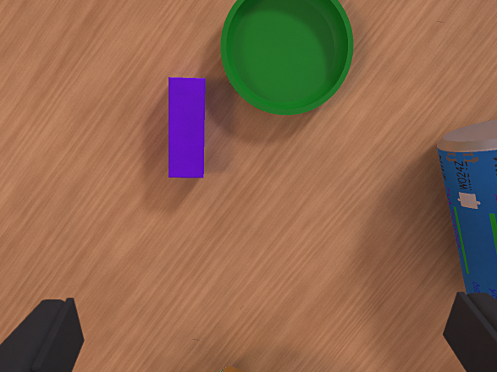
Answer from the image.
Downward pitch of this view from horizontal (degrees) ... 78
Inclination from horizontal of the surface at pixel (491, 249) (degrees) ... 62
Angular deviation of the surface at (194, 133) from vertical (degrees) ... 90
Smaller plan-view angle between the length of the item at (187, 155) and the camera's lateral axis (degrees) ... 88
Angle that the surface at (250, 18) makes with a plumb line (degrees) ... 89
